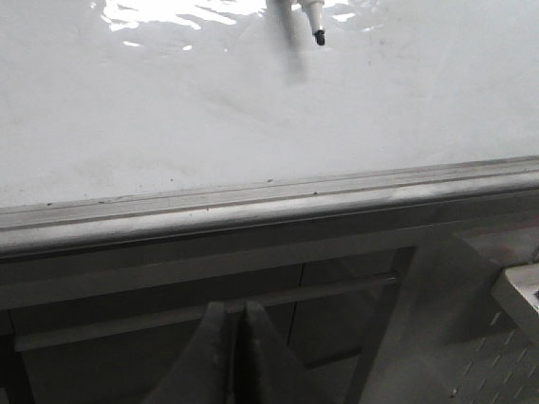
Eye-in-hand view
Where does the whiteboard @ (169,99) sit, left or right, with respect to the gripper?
left

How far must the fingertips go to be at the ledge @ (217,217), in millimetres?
113

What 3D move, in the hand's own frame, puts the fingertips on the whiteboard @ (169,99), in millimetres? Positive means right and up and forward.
[-30, 39, 135]

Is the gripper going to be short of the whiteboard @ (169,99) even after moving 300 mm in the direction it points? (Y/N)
N

